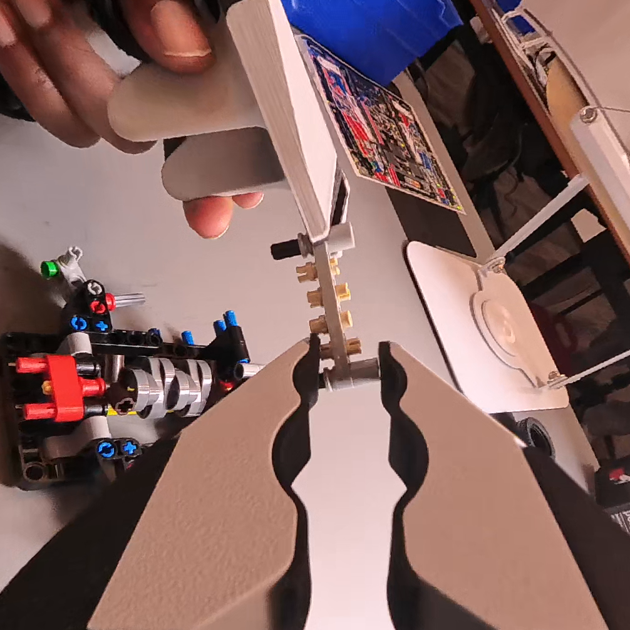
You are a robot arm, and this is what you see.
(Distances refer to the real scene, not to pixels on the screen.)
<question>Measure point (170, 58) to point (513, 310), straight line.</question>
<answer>464mm</answer>
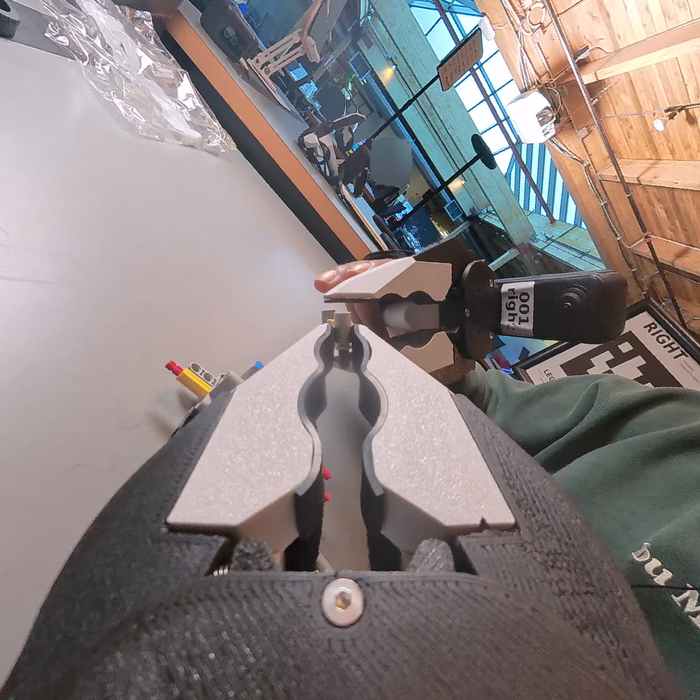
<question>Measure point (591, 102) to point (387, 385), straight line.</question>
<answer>5325mm</answer>
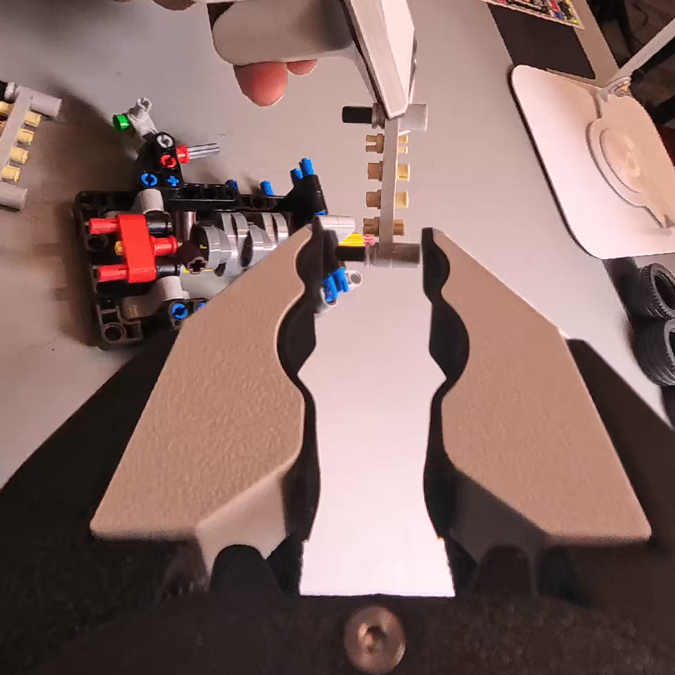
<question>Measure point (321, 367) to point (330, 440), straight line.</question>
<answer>30mm</answer>
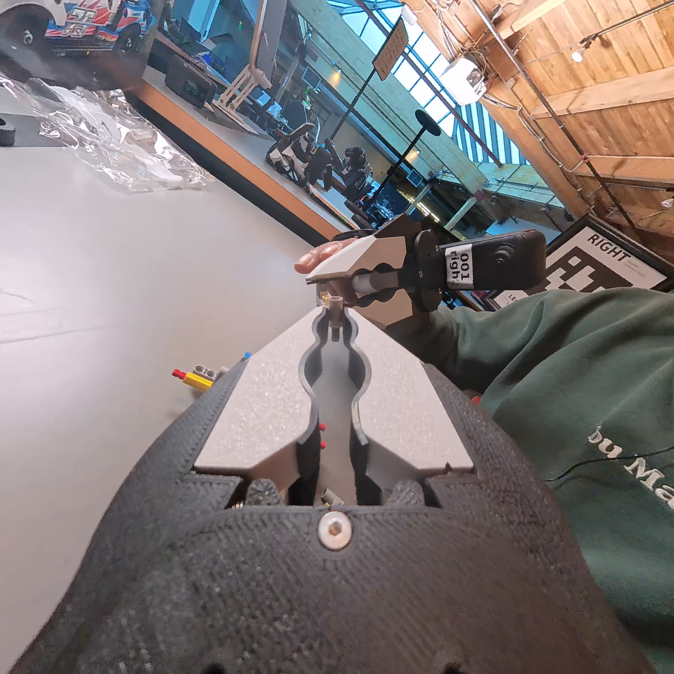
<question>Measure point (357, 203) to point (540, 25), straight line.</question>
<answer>2833mm</answer>
